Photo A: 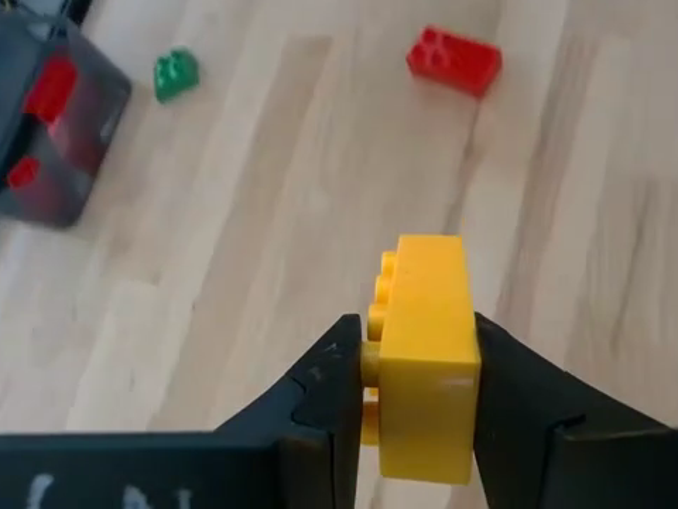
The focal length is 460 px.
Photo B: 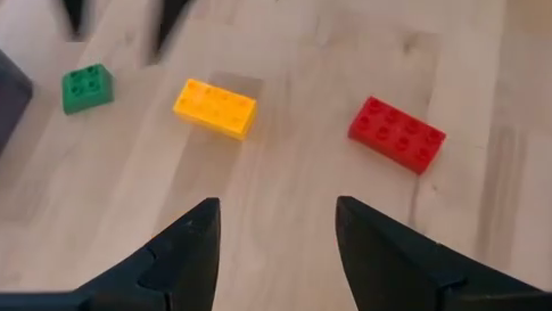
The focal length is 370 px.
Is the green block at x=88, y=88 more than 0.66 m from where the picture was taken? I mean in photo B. No
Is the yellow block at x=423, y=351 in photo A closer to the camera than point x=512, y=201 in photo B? Yes
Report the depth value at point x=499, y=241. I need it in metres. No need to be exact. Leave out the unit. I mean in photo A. 0.31
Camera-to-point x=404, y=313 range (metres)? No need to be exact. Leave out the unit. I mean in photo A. 0.10
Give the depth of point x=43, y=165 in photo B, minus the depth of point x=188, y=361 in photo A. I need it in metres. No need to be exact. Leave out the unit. -0.05
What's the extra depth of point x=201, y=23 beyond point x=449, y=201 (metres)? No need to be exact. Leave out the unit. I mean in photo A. 0.14
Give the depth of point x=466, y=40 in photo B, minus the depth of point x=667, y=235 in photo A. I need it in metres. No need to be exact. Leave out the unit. 0.06
